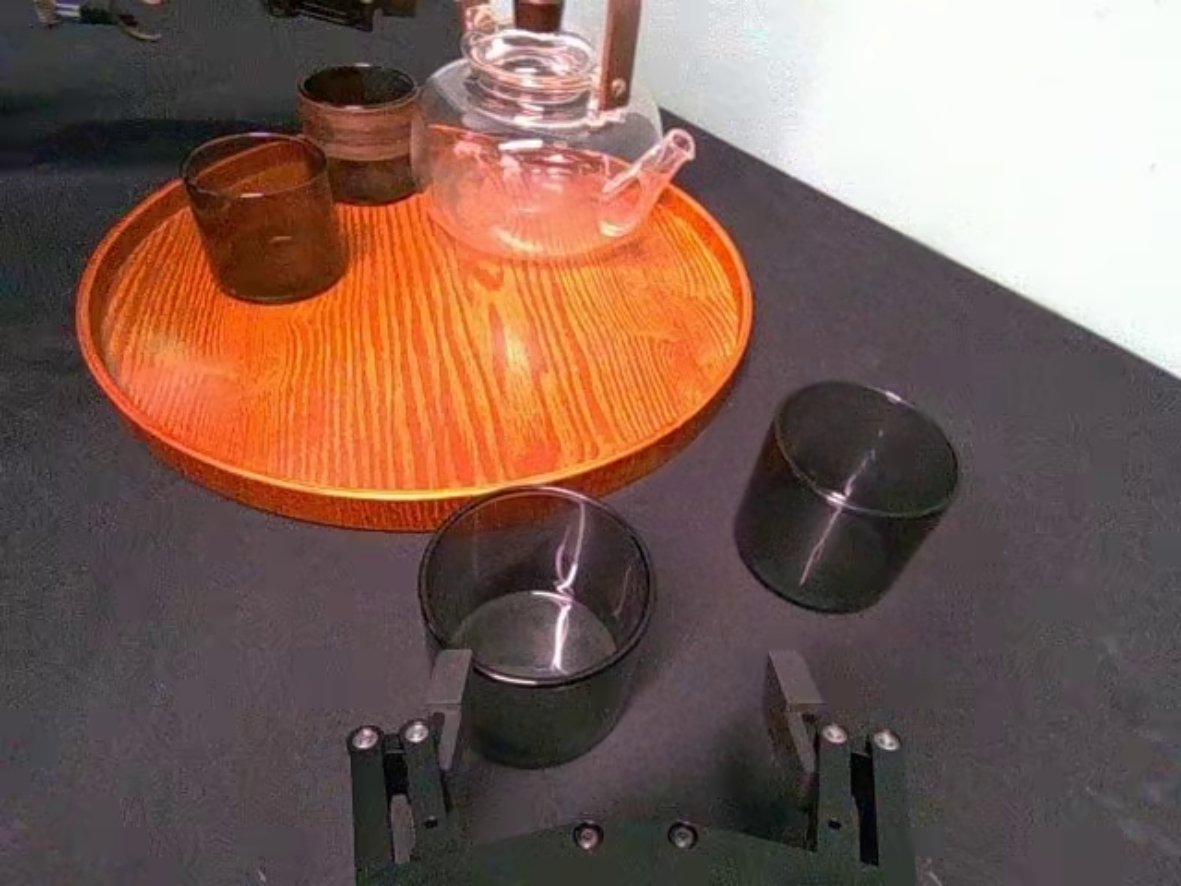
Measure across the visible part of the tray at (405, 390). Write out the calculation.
Real size ≈ 28.6 cm
Edge pixels: (83, 353), (742, 361)
Size in pixels = √((742 - 83)² + (361 - 353)²) = 659 px
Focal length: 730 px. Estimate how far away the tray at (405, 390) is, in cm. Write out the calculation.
Depth = focal length · real size / size in pixels = 730 · 28.6 / 659 = 31.7 cm
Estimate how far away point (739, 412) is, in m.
0.34
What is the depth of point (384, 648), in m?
0.24
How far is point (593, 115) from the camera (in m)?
0.36
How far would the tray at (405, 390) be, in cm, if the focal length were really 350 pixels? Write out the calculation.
Depth = focal length · real size / size in pixels = 350 · 28.6 / 659 = 15.2 cm
